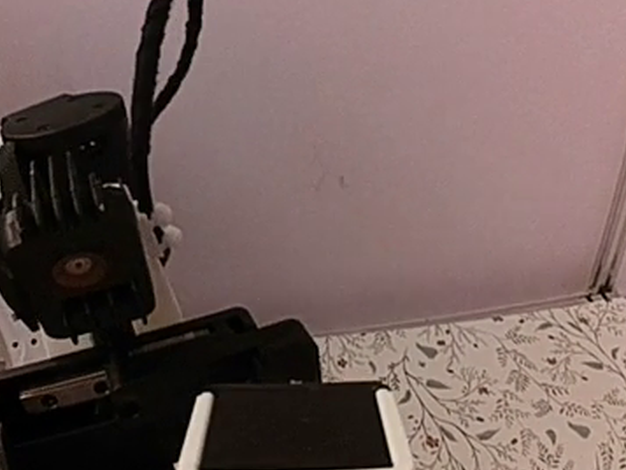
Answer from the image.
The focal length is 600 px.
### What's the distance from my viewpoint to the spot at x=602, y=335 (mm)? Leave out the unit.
780

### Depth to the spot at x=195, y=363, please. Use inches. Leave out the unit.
7.6

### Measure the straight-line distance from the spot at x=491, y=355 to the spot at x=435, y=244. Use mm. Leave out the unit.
170

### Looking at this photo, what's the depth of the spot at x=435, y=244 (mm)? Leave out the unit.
812

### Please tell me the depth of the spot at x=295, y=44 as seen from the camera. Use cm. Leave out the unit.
63.2

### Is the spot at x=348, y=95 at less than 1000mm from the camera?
Yep

